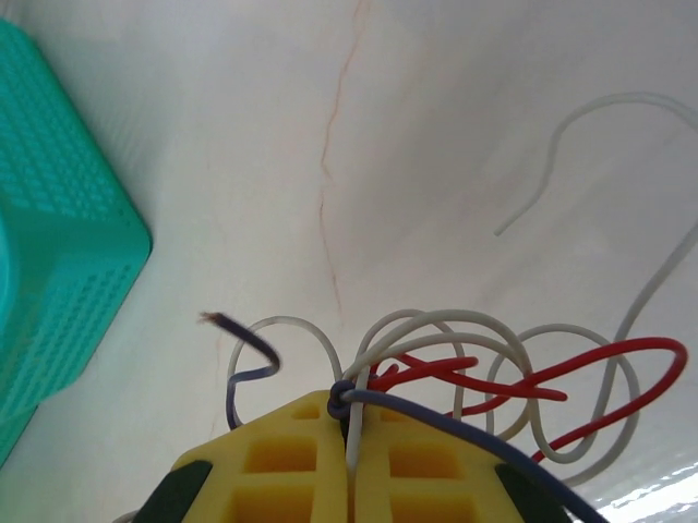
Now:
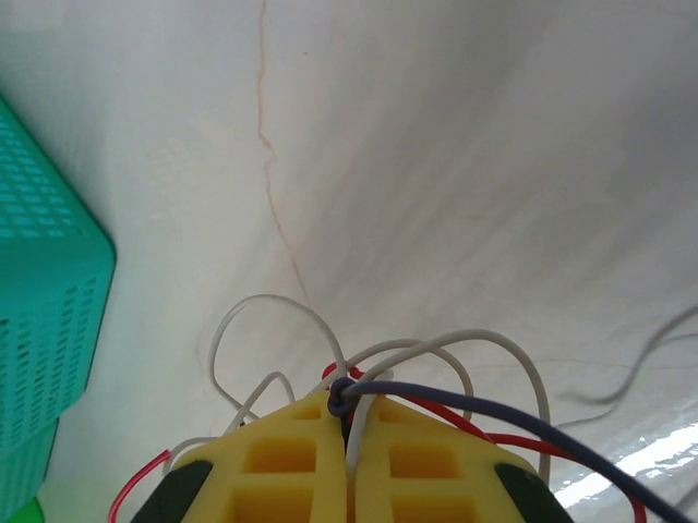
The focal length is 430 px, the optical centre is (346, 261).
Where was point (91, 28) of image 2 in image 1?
[176, 50]
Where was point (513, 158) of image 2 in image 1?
[534, 213]
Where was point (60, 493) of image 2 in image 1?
[13, 483]
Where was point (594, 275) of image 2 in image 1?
[586, 308]
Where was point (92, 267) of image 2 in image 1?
[130, 254]
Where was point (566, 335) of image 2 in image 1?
[559, 353]
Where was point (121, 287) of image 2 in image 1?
[148, 277]
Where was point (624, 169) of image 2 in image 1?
[616, 232]
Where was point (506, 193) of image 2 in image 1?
[526, 238]
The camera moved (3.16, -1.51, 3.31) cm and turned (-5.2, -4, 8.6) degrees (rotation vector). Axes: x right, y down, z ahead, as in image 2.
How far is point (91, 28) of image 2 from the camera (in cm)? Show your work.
Same point in image 1: (176, 50)
Lens distortion: small
With the camera's turn undone = (176, 50) rotated by (5.2, 4, -8.6) degrees = (170, 33)
Parallax in x = 170 - 91 = 79 px
Pixels from centre = 170 - 346 = -176 px
Depth = (focal length * move right - pixels from centre * move ahead) / parallax = (430 * 3.16 - (-176) * 3.31) / 79 = (1358.8 - (-582.56)) / 79 = 1941.36 / 79 = 24.6 cm
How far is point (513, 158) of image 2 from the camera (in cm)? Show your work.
Same point in image 1: (534, 213)
Lens distortion: small
With the camera's turn undone = (534, 213) rotated by (5.2, 4, -8.6) degrees = (562, 139)
Parallax in x = 562 - 513 = 49 px
Pixels from centre = 562 - 346 = 216 px
Depth = (focal length * move right - pixels from centre * move ahead) / parallax = (430 * 3.16 - 216 * 3.31) / 49 = (1358.8 - 714.96) / 49 = 643.84 / 49 = 13.1 cm
